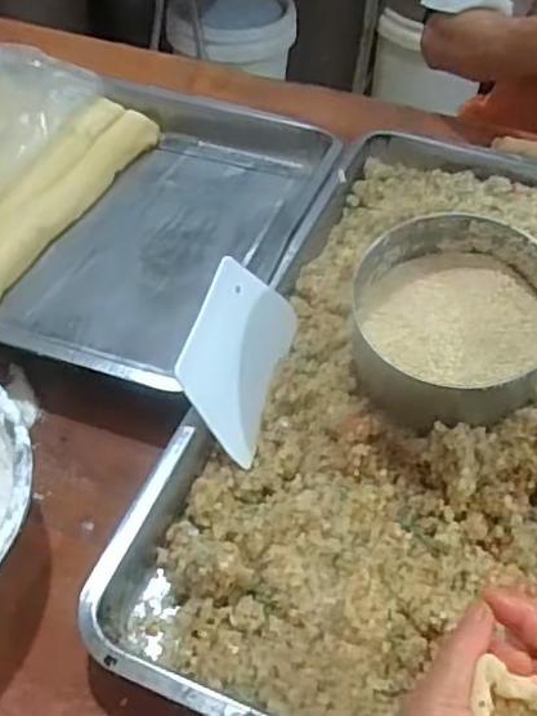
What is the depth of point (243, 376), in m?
0.546
